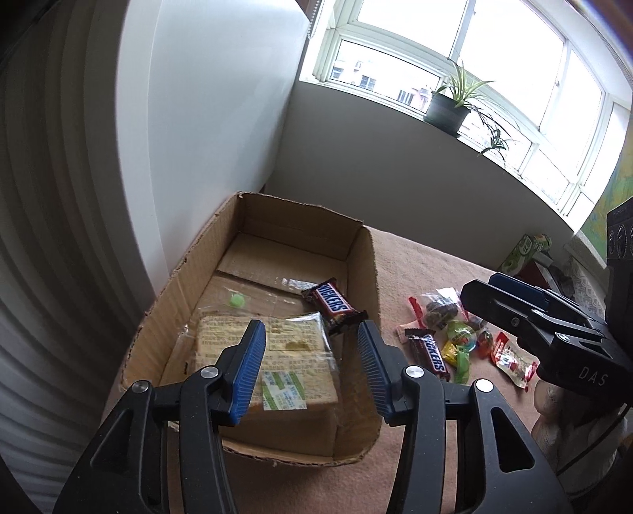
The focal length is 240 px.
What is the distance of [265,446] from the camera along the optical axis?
142 mm

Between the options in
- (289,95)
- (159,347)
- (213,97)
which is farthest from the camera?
(289,95)

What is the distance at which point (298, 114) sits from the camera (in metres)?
0.64

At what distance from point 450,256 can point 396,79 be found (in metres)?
1.26

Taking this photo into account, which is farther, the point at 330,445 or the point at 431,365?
the point at 431,365

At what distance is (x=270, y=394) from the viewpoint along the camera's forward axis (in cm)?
14.6

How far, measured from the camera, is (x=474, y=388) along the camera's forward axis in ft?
0.20

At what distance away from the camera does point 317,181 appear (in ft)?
2.56

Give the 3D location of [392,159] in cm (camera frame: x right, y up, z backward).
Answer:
(25.7, 33.0, -69.9)

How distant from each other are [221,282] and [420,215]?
30.66 inches

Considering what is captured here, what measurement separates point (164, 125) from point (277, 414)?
241 mm

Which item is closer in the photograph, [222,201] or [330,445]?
[330,445]

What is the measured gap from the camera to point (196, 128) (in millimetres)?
209

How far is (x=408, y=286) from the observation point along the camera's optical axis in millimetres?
320

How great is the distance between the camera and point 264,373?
0.15m

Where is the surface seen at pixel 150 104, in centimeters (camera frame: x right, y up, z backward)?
(-12.0, 11.8, -12.1)

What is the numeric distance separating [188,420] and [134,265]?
187mm

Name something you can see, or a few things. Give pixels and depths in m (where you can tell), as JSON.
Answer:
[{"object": "small green candy", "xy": [237, 301], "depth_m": 0.236}, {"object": "large clear-wrapped cracker pack", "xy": [292, 339]}, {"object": "cardboard box", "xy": [367, 276], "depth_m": 0.241}]
